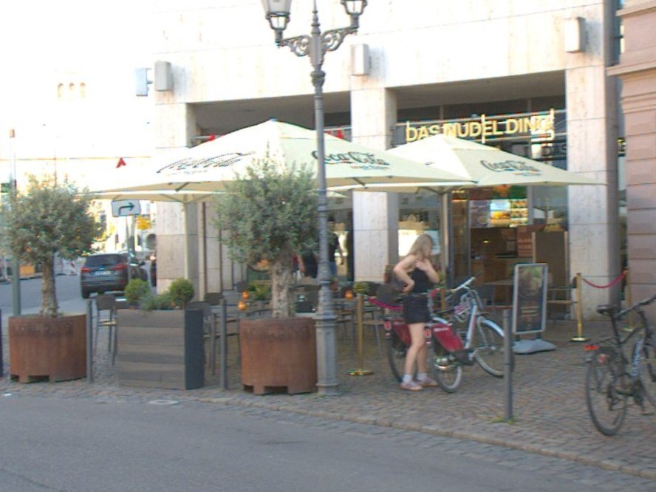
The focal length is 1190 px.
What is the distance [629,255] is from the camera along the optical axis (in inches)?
762

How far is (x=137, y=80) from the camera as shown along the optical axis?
25.0m

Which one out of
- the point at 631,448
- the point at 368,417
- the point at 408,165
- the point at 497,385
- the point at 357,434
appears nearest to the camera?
the point at 631,448

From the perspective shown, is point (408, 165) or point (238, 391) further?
point (408, 165)

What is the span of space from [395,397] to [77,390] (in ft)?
12.8

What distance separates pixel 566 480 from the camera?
812 cm

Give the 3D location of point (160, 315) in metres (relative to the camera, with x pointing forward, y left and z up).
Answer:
(13.58, 1.89, -0.75)

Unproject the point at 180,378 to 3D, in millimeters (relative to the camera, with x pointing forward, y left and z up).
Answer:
(13441, 1649, -1417)

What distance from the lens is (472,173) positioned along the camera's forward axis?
16.6 m

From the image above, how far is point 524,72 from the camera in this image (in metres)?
21.3

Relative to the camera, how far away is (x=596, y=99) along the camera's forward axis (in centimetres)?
2030

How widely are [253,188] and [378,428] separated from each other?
326 centimetres

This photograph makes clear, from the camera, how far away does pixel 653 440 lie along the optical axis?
369 inches

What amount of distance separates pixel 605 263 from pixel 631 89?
9.52 ft

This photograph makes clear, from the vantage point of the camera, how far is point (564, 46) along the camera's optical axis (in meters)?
20.7

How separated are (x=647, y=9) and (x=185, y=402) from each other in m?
10.8

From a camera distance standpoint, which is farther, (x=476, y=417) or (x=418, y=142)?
(x=418, y=142)

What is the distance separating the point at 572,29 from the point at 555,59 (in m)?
0.80

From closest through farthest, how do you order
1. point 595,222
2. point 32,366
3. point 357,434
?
point 357,434
point 32,366
point 595,222

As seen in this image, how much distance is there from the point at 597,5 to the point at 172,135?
29.9 feet

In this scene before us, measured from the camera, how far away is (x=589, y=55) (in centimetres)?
2037

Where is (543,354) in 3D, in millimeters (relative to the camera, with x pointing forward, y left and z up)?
(14993, -2723, -1306)

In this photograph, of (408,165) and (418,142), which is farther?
(418,142)
